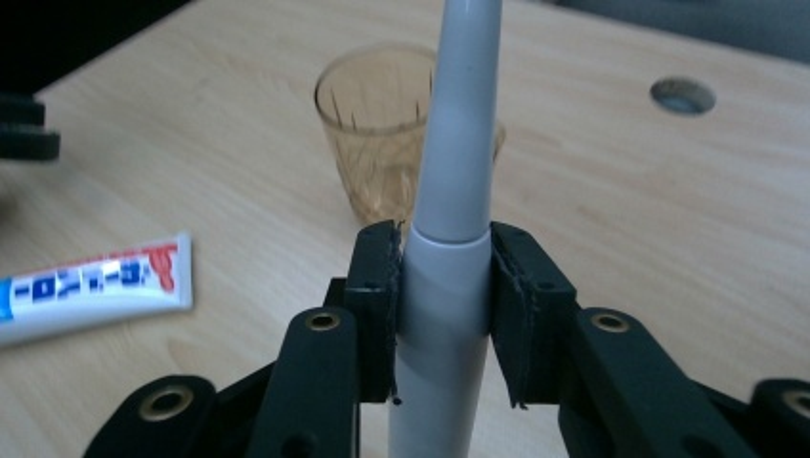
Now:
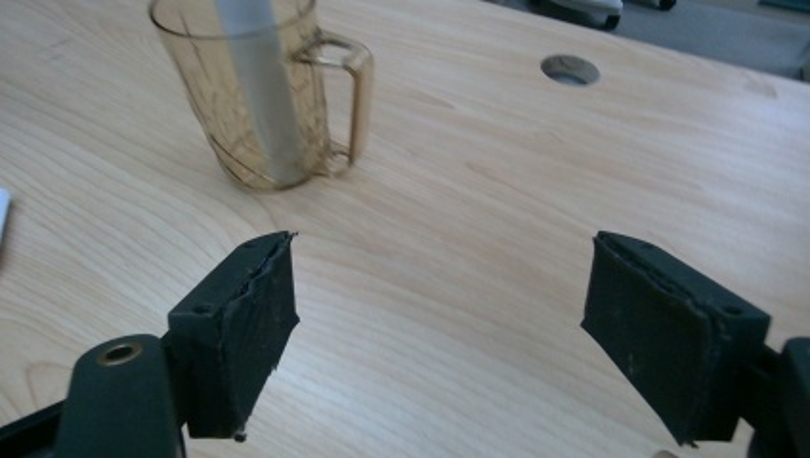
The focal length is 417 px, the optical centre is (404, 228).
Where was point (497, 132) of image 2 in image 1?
[607, 172]
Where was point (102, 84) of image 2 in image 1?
[240, 126]
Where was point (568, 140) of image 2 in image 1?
[681, 180]
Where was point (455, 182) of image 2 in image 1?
[567, 227]
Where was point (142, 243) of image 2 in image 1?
[296, 284]
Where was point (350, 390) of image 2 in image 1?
[484, 430]
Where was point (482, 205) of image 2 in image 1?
[594, 252]
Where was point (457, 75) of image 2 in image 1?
[563, 106]
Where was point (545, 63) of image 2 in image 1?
[655, 86]
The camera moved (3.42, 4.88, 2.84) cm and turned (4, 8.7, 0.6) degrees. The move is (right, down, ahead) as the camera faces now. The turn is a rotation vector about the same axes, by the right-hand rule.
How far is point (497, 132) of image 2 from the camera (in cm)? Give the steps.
Same point in image 1: (607, 172)
Lens distortion: small
With the camera's turn undone = (607, 172) rotated by (-4, -8.7, -0.6) degrees = (532, 202)
Shift in y = 202 - 132 = 70 px
Pixels from centre = 202 - 228 = -26 px
Depth = (focal length × move down - pixels from centre × move ahead) / shift = (417 × 4.88 - (-26) × 2.84) / 70 = (2034.96 - (-73.84)) / 70 = 2108.8 / 70 = 30.1 cm
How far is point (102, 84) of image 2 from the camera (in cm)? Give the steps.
Same point in image 1: (240, 126)
Lens distortion: small
With the camera's turn undone = (240, 126) rotated by (-4, -8.7, -0.6) degrees = (164, 152)
Shift in y = 152 - 84 = 68 px
Pixels from centre = 152 - 228 = -76 px
Depth = (focal length × move down - pixels from centre × move ahead) / shift = (417 × 4.88 - (-76) × 2.84) / 68 = (2034.96 - (-215.84)) / 68 = 2250.8 / 68 = 33.1 cm
